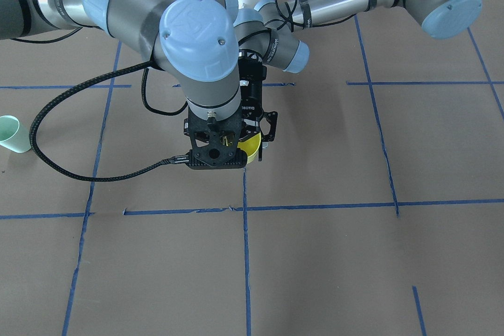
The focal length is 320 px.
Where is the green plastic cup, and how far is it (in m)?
(10, 133), 0.822 m
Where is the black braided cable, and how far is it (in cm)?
(178, 159), 44.6 cm
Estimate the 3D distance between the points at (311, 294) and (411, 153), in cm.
48.8
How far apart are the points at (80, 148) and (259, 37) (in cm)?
57.8
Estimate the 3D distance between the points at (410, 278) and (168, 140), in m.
0.726
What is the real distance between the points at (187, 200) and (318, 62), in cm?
61.1
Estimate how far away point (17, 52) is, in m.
1.011
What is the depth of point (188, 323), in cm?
72.4
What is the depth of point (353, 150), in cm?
92.2
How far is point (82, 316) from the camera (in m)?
0.722
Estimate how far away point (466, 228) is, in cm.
84.2
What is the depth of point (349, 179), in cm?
88.2
